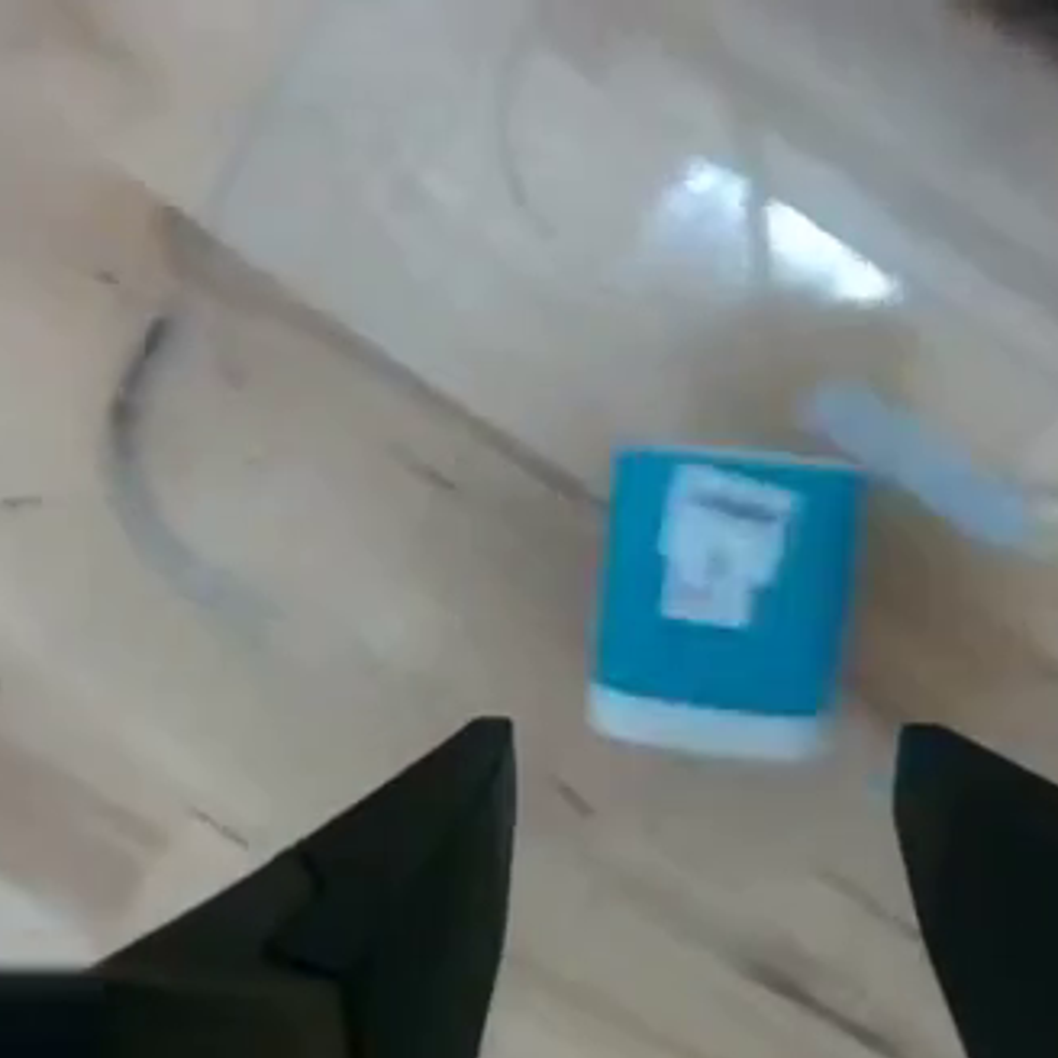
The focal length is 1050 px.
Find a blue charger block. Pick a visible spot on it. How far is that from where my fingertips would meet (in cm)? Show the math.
Where the fingertips would meet: at (714, 764), depth: about 10.9 cm
Blue charger block: at (727, 562), depth: about 13.3 cm
Ahead = object depth - fingertip depth = 13.3 - 10.9 = 2.4 cm
Right of the fingertips: about 0.4 cm
Down from the fingertips: about -2.2 cm
Total distance = sqrt(ahead^2 + right^2 + down^2) = sqrt(2.4^2 + 0.4^2 + (-2.2)^2) = 3.3 cm
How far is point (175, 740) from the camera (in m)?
0.195
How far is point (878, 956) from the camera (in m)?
0.178
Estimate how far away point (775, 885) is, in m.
0.179
